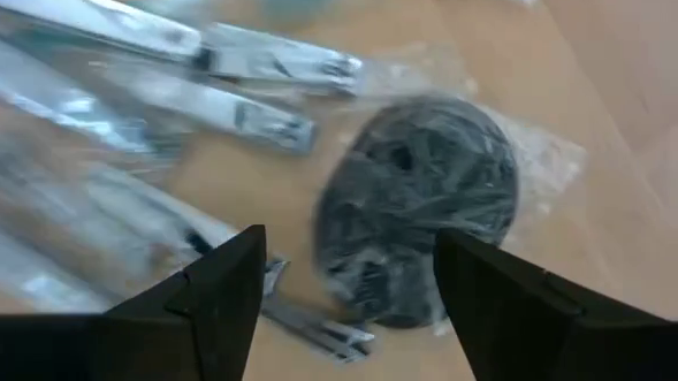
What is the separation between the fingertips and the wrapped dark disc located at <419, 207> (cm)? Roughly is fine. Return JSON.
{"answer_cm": 4}
